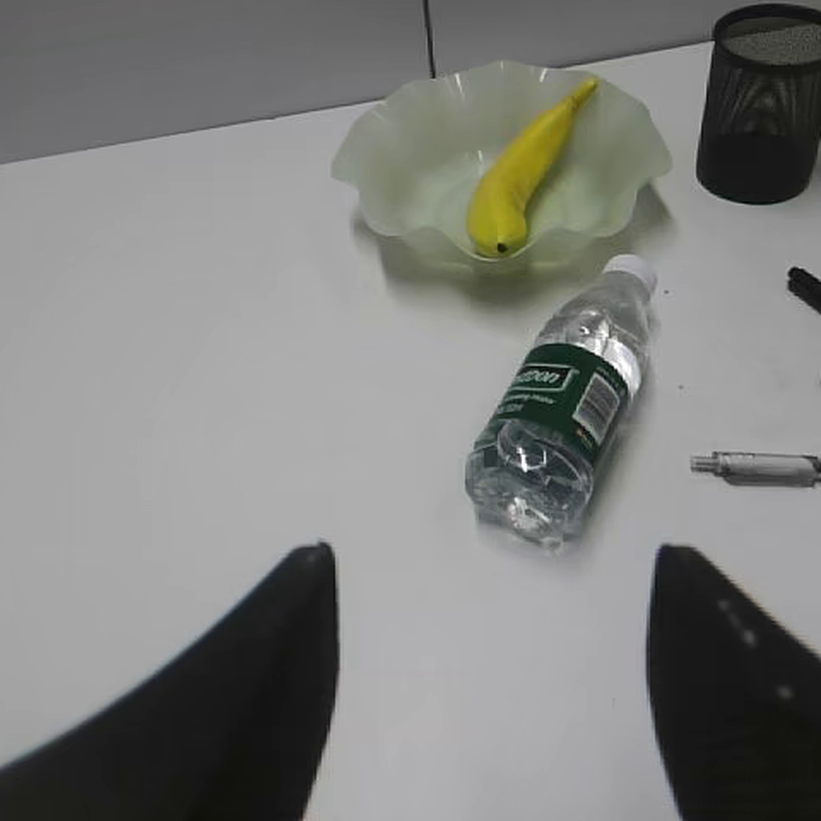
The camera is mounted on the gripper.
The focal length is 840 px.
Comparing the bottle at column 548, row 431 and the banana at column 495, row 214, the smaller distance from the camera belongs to the bottle.
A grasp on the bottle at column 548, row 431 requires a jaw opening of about 0.054 metres.
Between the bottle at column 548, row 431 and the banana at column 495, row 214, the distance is 0.161 metres.
